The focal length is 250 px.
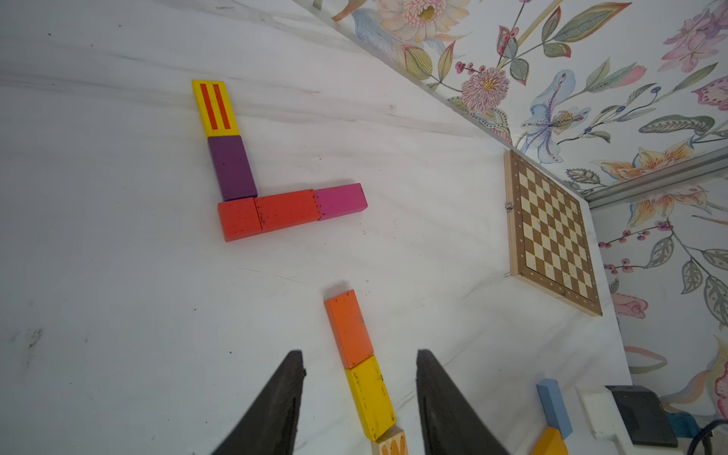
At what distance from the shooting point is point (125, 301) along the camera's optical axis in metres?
0.183

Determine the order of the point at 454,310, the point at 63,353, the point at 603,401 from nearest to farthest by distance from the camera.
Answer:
the point at 63,353, the point at 603,401, the point at 454,310

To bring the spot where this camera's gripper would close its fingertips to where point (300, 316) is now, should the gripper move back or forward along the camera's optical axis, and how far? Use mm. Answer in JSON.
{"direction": "forward", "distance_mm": 141}

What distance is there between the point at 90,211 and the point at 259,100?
17.6cm

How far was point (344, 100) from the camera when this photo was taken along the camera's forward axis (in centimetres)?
34.5

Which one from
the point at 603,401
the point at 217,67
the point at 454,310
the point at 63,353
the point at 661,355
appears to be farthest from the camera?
the point at 661,355

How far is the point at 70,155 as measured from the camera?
0.192 m

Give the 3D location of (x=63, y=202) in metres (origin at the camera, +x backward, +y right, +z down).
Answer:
(-0.183, -0.214, -0.013)

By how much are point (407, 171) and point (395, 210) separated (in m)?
0.066

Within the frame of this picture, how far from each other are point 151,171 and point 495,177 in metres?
0.496

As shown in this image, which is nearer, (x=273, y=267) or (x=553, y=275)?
(x=273, y=267)

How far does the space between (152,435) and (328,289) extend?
0.155 meters

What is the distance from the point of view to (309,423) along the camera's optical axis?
215mm

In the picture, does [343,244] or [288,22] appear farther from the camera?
[288,22]

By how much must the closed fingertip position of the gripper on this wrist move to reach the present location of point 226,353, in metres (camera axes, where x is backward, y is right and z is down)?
(-0.107, -0.106, 0.047)

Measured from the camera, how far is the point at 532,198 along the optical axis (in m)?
0.481

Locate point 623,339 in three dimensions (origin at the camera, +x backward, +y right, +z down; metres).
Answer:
(-0.569, 0.587, 0.248)

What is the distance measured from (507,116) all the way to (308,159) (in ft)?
1.511

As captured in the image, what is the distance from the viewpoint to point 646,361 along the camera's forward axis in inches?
20.90

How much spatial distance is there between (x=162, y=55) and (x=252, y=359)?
27.9 centimetres

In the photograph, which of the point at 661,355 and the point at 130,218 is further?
the point at 661,355

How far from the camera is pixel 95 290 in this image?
17.7cm

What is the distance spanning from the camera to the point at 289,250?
0.819ft

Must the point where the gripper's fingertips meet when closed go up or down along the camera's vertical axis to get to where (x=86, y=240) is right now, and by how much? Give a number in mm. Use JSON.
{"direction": "up", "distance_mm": 38}

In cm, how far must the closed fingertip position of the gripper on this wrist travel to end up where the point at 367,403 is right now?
16.8

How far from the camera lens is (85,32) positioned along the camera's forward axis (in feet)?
0.726

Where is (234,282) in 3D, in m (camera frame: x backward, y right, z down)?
(-0.219, -0.108, 0.049)
